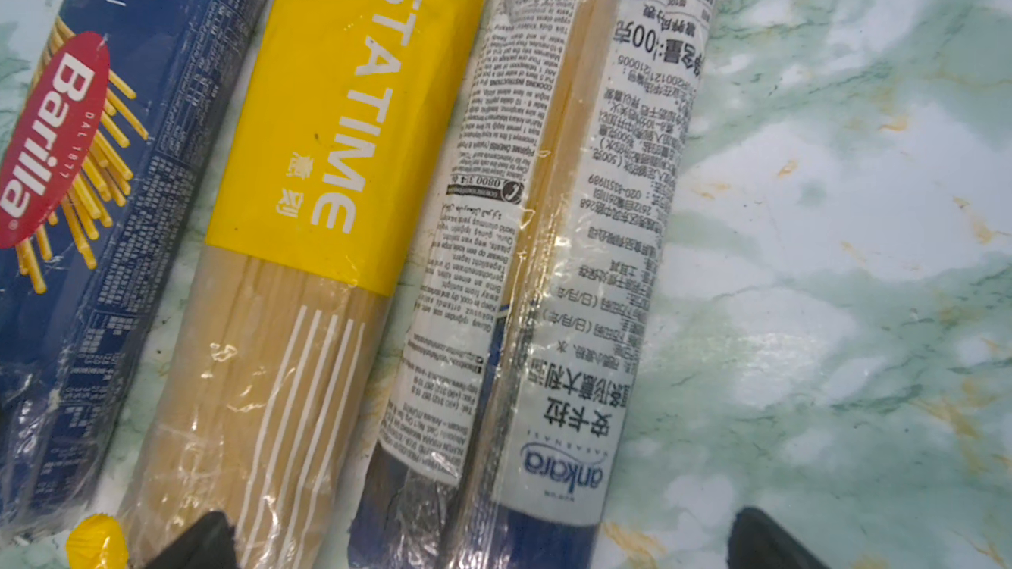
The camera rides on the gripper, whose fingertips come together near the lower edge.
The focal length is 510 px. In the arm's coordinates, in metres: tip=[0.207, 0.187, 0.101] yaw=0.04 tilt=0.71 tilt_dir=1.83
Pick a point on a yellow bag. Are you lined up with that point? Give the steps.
Yellow bag: at (342, 136)
Where the gripper would land if it went straight down: (508, 472)
Gap right in the picture ≈ -0.057 m
Gap up in the picture ≈ 0.104 m
Picture right, in the arm's axes = (cos(yaw), sin(yaw)) = (cos(0.04), sin(0.04)) = (0.999, 0.040)
Picture up, in the arm's axes = (-sin(yaw), cos(yaw)) = (-0.040, 0.999)
Move = gap right × picture right + gap up × picture up = -0.057 × (0.999, 0.040) + 0.104 × (-0.040, 0.999) = (-0.061, 0.102) m
Target = tip + move = (0.207, 0.187) + (-0.061, 0.102) = (0.146, 0.289) m
Distance to move = √((-0.061)² + 0.102²) = 0.119 m
Lined up (within 0.02 m)? 0.119 ≥ 0.02, so no
